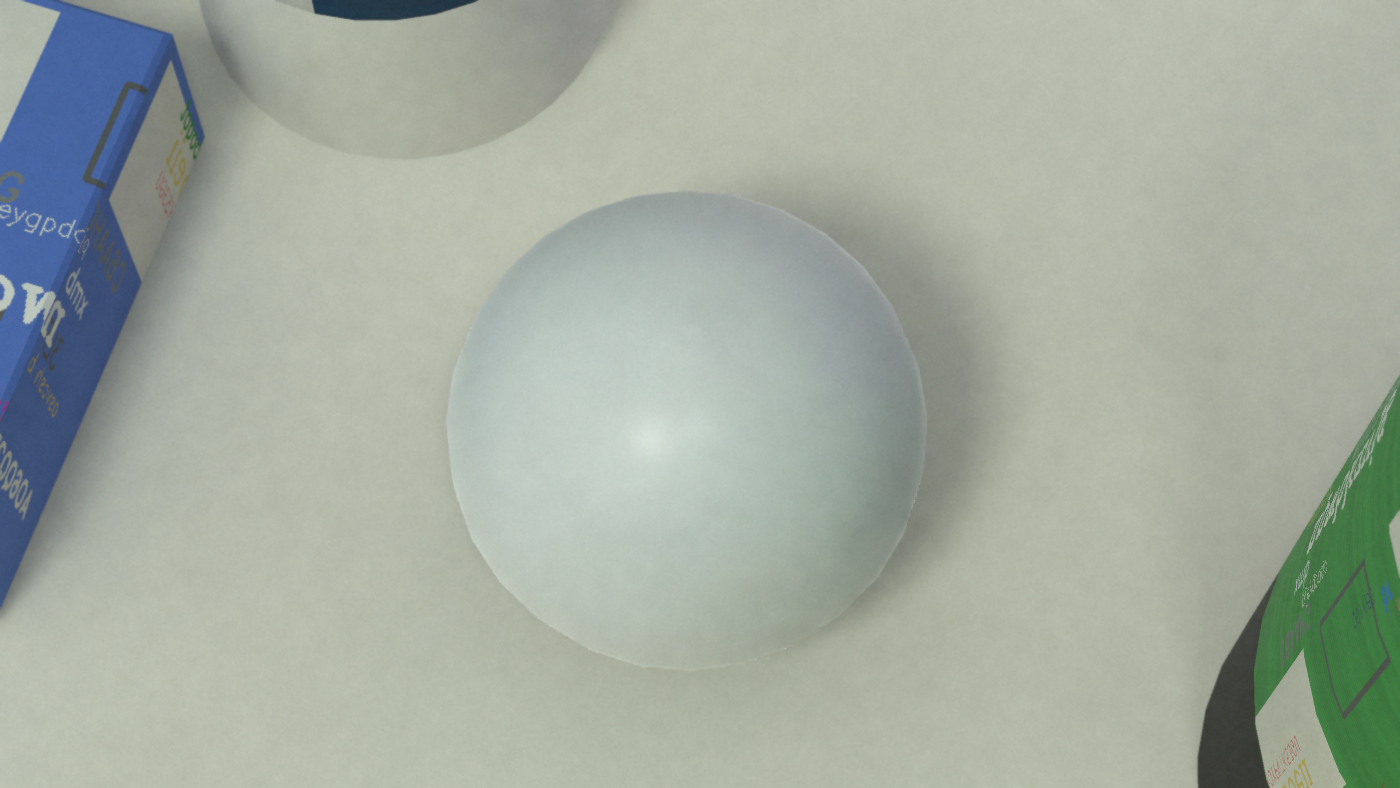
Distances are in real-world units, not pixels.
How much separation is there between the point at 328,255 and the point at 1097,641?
11.8cm

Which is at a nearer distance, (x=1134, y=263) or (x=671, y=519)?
(x=671, y=519)

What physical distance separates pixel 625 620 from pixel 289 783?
59 millimetres

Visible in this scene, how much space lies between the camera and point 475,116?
16.07 inches

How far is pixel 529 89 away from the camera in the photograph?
41.0cm

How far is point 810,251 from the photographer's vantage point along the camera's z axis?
35.4cm

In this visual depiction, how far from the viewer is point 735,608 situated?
0.348 m

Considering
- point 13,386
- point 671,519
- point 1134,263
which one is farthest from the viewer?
point 1134,263

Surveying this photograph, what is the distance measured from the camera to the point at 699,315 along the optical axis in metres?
0.342

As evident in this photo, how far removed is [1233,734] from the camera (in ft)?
1.179

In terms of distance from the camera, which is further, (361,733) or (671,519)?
(361,733)

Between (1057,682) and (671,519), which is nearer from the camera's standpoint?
(671,519)

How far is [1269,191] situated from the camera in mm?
415

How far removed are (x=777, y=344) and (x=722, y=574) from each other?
28 millimetres

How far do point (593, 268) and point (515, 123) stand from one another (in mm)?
73

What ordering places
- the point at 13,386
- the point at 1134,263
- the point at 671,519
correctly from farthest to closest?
the point at 1134,263
the point at 13,386
the point at 671,519

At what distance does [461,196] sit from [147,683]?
8.1 cm

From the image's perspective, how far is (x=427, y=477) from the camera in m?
0.398

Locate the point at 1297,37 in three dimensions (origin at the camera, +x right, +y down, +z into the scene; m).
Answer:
(0.086, -0.051, 0.425)

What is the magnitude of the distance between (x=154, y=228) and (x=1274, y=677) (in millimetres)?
167

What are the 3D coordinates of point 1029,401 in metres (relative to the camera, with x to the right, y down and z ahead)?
(0.045, 0.001, 0.403)

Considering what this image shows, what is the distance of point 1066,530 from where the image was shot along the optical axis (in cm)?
39.6

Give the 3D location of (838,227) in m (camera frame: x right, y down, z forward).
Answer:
(0.019, -0.023, 0.412)
